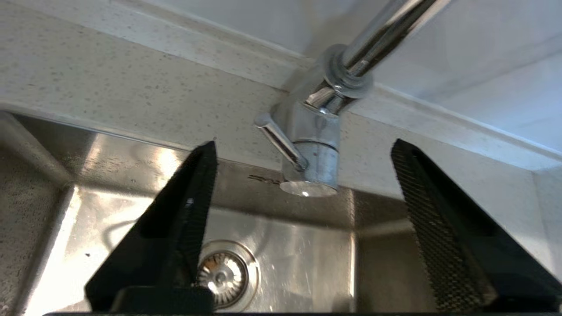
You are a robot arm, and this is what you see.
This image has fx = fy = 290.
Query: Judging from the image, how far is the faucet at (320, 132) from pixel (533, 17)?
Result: 17.7 centimeters.
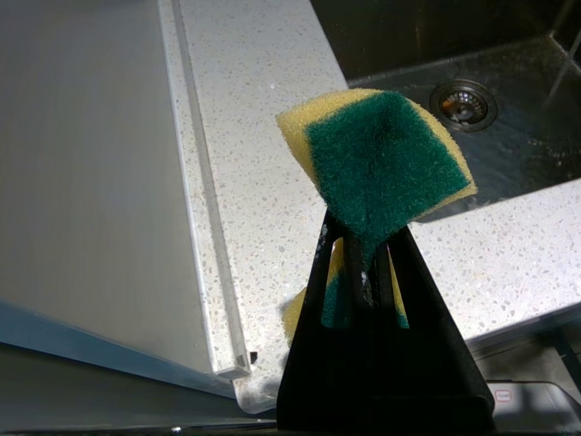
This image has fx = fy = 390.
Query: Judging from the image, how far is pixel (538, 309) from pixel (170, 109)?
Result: 31.8 centimeters.
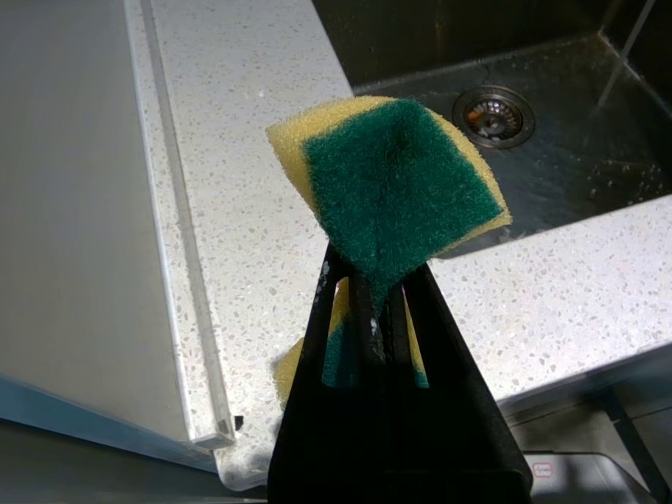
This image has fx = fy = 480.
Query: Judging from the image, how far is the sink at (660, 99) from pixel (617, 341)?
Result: 55.9 centimeters.
